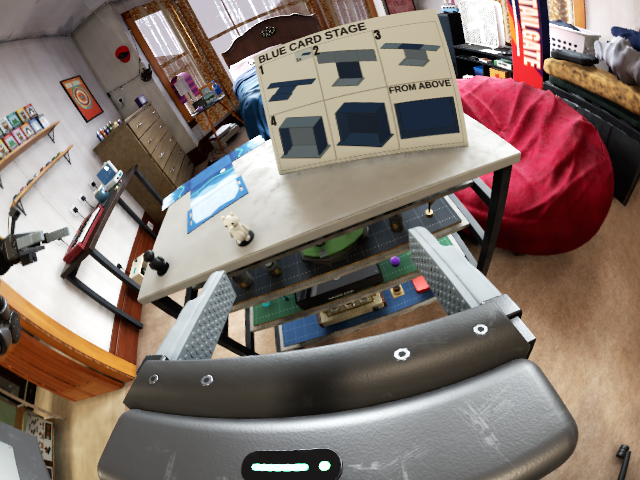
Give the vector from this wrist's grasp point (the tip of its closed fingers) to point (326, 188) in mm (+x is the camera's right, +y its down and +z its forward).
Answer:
(14, -115, 349)

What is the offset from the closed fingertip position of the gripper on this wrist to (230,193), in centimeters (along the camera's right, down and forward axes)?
(-22.4, -13.2, 47.4)

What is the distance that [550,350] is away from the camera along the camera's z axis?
70.5cm

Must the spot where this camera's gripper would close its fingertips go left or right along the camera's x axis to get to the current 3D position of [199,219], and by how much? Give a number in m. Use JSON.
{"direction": "left", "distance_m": 0.298}

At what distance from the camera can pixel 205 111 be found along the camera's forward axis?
2.789 m

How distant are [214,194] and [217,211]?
0.306 feet

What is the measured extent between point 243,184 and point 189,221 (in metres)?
0.172

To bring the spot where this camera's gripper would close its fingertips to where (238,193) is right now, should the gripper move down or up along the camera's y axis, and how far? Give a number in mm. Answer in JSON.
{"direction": "up", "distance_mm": 128}

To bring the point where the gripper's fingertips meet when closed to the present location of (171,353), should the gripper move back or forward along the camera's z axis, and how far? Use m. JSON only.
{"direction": "back", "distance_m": 0.064}

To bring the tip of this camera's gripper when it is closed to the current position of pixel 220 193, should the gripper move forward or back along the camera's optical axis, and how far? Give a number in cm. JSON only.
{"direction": "forward", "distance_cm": 49.6}

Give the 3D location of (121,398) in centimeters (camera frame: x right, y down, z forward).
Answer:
(-140.9, 112.5, 123.2)

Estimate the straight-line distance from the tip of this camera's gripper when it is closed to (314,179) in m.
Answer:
0.408

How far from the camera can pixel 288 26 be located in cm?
276.6

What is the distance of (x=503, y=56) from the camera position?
154.7cm

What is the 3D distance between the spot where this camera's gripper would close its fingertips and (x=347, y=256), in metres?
0.617

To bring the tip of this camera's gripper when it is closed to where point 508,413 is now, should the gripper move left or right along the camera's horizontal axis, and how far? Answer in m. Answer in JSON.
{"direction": "right", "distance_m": 0.036}

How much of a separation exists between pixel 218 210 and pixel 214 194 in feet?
0.302

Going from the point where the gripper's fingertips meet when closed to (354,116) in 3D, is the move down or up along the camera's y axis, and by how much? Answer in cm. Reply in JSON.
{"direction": "up", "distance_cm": 26.7}

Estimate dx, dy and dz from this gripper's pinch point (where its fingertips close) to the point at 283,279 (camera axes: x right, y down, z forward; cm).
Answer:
(-11.0, 10.6, 63.8)

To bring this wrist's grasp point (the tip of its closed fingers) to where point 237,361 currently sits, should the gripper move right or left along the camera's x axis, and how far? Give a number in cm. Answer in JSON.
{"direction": "left", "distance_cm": 2.1}
